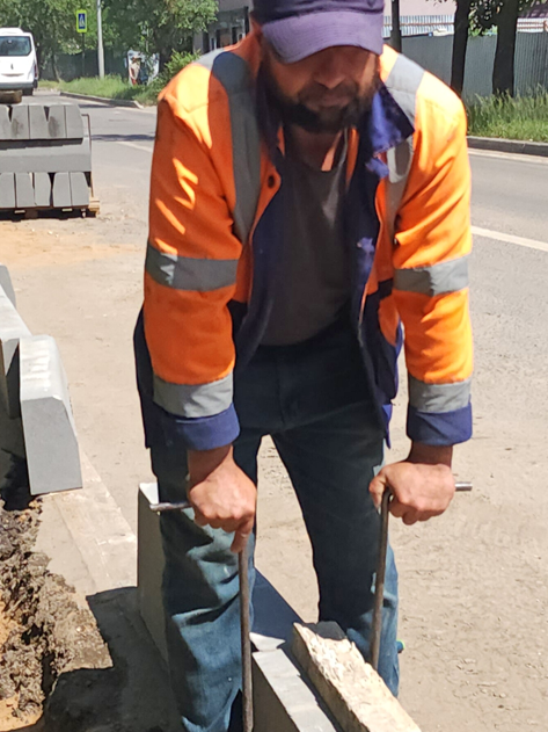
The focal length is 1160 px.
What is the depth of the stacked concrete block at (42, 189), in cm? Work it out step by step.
Endpoints: (41, 172), (43, 207)
Actual size ≈ 35.6 cm
Size in the image = √((43 − 41)² + (207 − 172)²) = 35 px
Depth = focal length × actual size ÷ size in the image = 1160 × 35.6 ÷ 35 = 1179.9 cm
